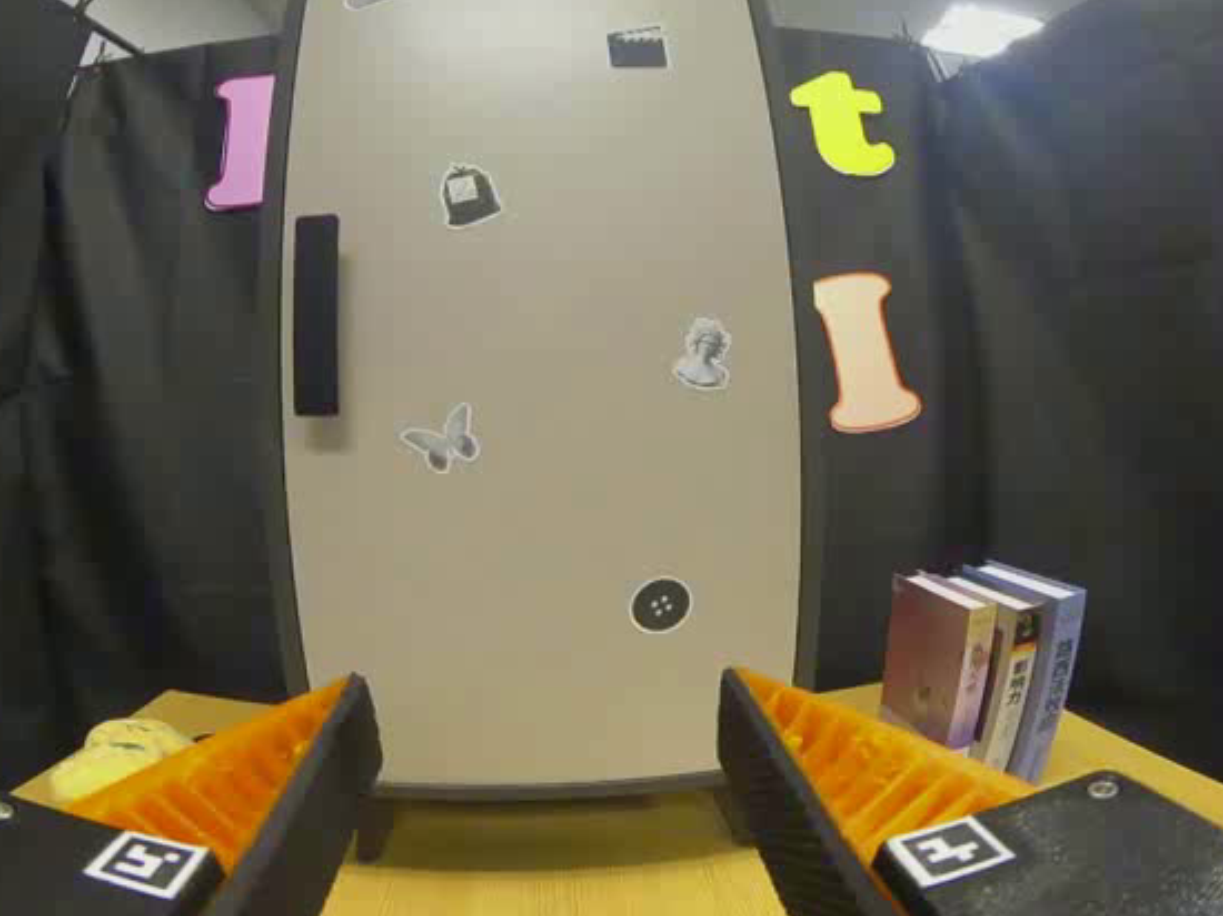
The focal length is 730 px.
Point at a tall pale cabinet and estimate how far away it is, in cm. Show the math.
Position in the image: (548, 350)
Edge pixels: (278, 356), (796, 337)
Span in the image = sqrt((796 - 278)**2 + (356 - 337)**2) = 518 px
True span ~ 33.8 cm
Depth = focal length * true span / span in the image = 730 * 33.8 / 518 = 47.6 cm
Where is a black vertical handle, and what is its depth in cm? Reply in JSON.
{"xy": [316, 314], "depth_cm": 44.7}
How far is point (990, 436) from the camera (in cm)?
111.2
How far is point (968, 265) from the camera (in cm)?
120.8
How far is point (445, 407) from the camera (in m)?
0.46
